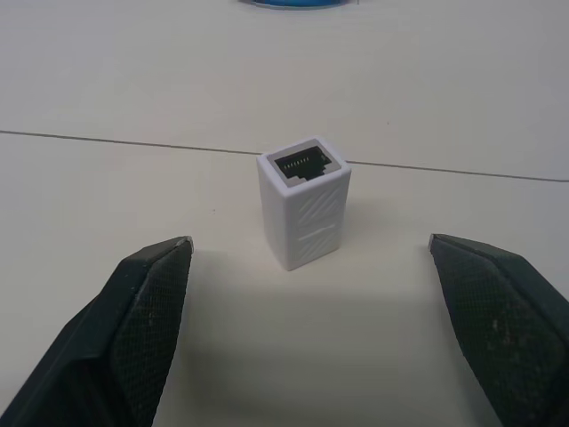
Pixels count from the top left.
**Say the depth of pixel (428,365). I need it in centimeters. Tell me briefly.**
About 9.0 cm from the camera.

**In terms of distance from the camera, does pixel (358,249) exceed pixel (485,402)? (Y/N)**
Y

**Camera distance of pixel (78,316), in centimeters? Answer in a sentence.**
It's 6.2 cm away.

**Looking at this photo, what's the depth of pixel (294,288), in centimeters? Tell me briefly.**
Close to 10.7 cm.

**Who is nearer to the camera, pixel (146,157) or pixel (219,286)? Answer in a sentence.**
Pretty sure it's pixel (219,286).

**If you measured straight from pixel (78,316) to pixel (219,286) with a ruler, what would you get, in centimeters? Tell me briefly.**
Around 4.9 cm, point to point.

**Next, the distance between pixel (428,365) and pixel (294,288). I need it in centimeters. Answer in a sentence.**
My estimate is 4.2 cm.

